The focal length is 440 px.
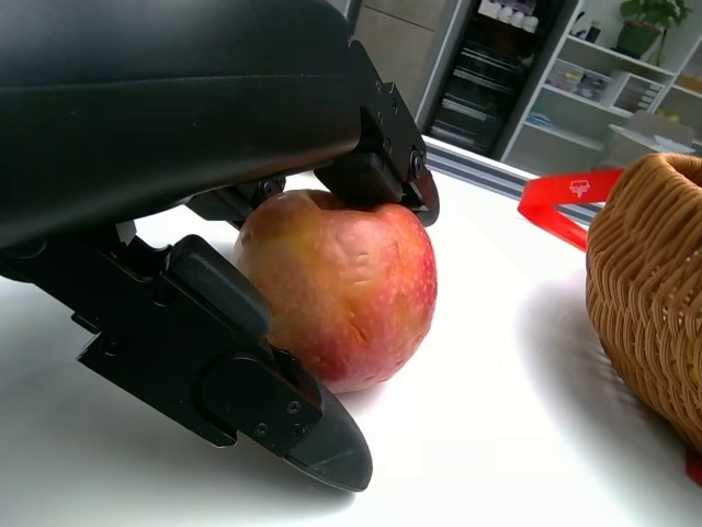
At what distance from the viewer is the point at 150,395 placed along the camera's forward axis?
8.7 centimetres

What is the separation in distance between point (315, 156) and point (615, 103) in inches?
141.33

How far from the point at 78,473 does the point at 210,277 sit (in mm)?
73

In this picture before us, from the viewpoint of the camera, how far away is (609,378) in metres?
0.212

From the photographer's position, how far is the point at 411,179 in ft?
0.451

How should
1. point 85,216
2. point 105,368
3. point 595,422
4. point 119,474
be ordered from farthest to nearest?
point 595,422
point 119,474
point 105,368
point 85,216

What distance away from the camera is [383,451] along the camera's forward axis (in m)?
0.143

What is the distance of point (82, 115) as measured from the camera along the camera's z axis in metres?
0.056

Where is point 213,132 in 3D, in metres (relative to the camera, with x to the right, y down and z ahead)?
(-0.022, -0.020, 0.068)

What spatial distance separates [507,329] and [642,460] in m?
0.078

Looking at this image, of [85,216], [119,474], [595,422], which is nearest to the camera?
[85,216]

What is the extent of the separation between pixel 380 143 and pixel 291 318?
0.054 metres

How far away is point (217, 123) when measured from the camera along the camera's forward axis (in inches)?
2.66

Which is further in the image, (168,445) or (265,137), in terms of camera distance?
(168,445)

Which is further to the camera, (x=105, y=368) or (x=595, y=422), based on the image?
(x=595, y=422)

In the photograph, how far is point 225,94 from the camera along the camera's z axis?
0.068m

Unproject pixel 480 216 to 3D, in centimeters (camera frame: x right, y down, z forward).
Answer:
(10.3, -3.9, 36.0)

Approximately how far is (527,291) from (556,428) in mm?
109

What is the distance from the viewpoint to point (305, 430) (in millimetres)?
102

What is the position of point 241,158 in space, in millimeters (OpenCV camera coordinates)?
(-19, -18, 73)

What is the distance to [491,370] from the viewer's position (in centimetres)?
19.2

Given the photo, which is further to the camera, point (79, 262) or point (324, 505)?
point (324, 505)

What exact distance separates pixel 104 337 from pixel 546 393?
0.574ft
